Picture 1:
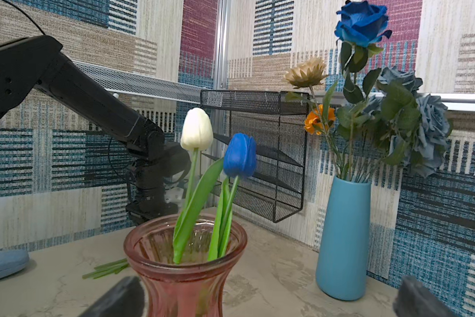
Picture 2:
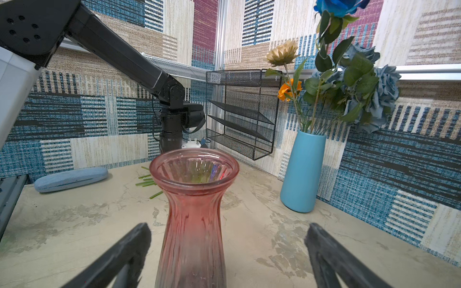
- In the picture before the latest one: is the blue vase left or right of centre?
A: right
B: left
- A
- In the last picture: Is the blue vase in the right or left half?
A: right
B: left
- A
